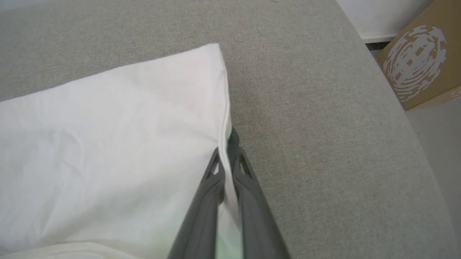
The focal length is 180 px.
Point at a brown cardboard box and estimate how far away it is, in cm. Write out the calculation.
Position in the image: (418, 68)
Edge pixels: (418, 14), (418, 108)
Size in the image = 108 - 14 = 94 px
Real size: about 28.6 cm
Distance from the camera = focal length * real size / size in the image = 180 * 28.6 / 94 = 54.8 cm
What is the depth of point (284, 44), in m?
0.215
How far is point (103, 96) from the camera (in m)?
0.163
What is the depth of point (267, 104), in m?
0.180
